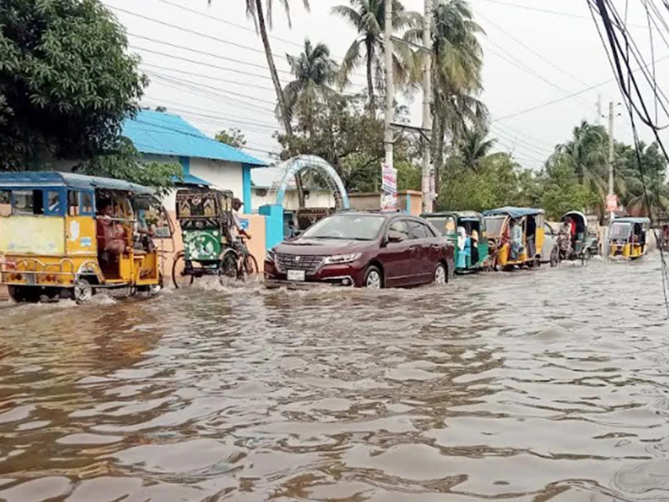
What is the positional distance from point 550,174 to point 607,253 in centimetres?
1104

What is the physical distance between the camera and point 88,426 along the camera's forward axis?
174 inches

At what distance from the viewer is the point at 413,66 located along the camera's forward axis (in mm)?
30310

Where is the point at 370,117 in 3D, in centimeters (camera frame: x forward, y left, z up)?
(3260, -156, 582)

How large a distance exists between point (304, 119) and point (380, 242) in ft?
69.4

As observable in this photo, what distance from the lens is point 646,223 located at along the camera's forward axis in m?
33.7

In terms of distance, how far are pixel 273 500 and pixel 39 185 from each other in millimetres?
8676

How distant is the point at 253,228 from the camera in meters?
23.0

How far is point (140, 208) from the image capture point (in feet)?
42.0

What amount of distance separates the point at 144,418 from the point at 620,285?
44.3 feet

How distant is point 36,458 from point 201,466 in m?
0.90

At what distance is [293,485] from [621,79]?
8.94ft

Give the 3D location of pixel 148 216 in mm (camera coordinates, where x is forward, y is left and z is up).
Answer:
(14010, 3513, 644)

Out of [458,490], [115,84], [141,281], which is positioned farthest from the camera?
[115,84]

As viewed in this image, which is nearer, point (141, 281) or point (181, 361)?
point (181, 361)

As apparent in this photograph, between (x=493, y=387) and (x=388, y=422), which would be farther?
(x=493, y=387)

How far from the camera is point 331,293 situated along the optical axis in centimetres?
1181

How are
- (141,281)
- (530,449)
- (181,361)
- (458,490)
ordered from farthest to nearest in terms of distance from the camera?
(141,281) → (181,361) → (530,449) → (458,490)

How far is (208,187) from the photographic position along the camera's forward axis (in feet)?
47.2

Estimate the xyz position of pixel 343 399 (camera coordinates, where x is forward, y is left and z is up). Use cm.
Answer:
(509, -6, -102)

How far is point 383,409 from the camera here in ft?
15.8

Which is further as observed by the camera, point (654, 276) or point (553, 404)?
point (654, 276)

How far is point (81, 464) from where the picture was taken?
3.73 metres
